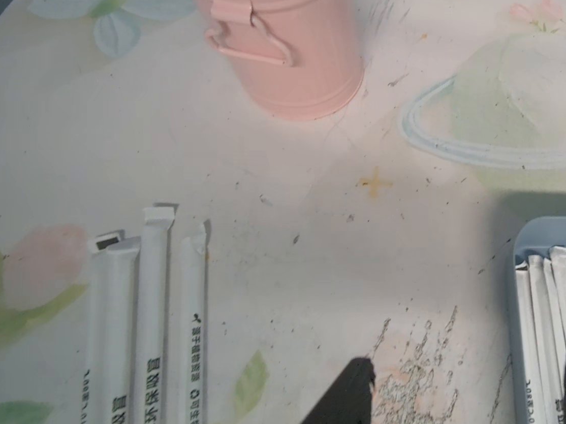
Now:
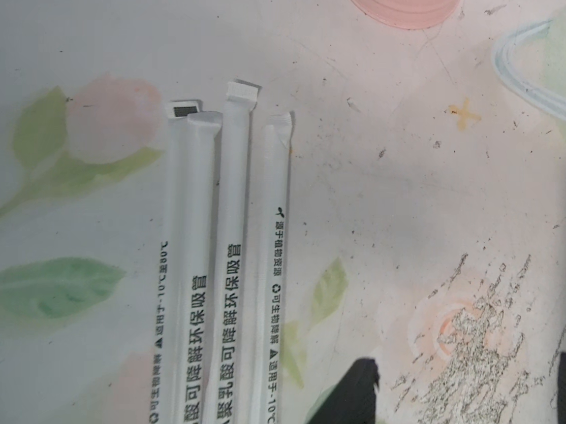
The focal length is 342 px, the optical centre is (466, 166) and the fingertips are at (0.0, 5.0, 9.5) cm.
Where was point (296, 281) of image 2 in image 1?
[217, 382]
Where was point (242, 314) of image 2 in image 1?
out of view
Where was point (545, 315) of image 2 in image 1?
[479, 364]
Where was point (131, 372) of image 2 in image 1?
out of view
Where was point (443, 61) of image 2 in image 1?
[350, 139]
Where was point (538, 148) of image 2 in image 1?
[454, 197]
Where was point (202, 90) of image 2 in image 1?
[126, 219]
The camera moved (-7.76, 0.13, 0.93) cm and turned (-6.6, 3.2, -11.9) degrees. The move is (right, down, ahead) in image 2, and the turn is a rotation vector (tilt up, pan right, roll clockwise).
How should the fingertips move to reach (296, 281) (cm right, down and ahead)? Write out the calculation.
In image 1: (217, 382)
Lens distortion: small
With the camera's turn undone = (217, 382) rotated by (6.6, -3.2, 11.9) degrees = (166, 283)
Parallax in x = 166 − 296 = -130 px
Pixels from centre = 166 − 466 = -300 px
Depth = (focal length × move right − pixels from centre × move ahead) ÷ parallax = (342 × (-7.76) − (-300) × 0.93) ÷ (-130) = (-2653.92 − (-279)) ÷ (-130) = -2374.92 ÷ (-130) = 18.3 cm
Right of the camera ≈ -9.0 cm
Down from the camera ≈ 5.7 cm
From the fingertips = (right, down, depth) − fingertips = (-9.0, 5.7, 18.3) − (0.0, 5.0, 9.5) = (-9.0, 0.7, 8.8) cm
Between the fingers? no
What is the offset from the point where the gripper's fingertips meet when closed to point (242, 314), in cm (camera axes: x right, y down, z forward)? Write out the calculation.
In image 1: out of view, so can't triangulate
Estimated depth ≈ 17.2 cm
Right of the camera ≈ -11.2 cm
Down from the camera ≈ 6.9 cm
From the fingertips = (right, down, depth) − fingertips = (-11.2, 6.9, 17.2) − (0.0, 5.0, 9.5) = (-11.2, 1.9, 7.7) cm
Between the fingers? no
